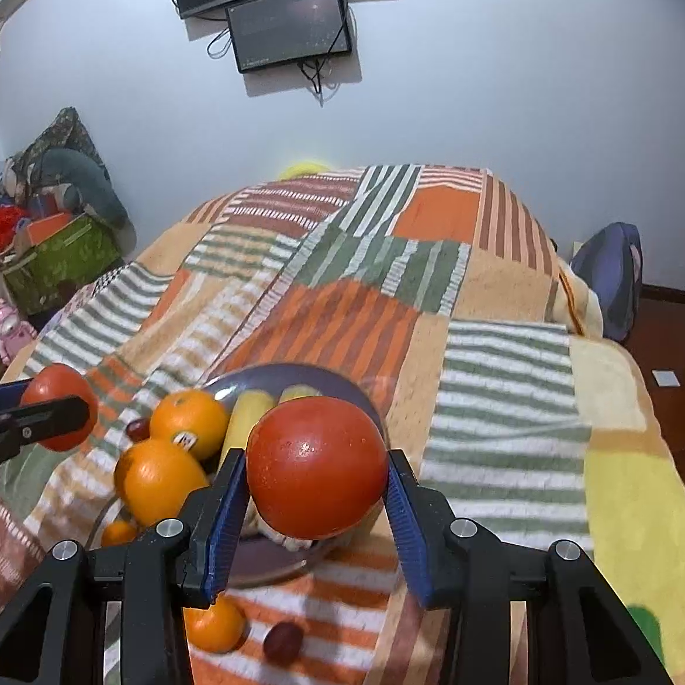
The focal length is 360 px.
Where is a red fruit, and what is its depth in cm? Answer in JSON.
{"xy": [315, 455], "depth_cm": 9.7}
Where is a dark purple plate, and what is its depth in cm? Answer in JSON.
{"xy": [263, 561], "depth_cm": 19.2}
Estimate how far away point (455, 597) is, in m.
0.062
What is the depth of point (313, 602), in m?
0.176
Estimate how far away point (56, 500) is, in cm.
24.9
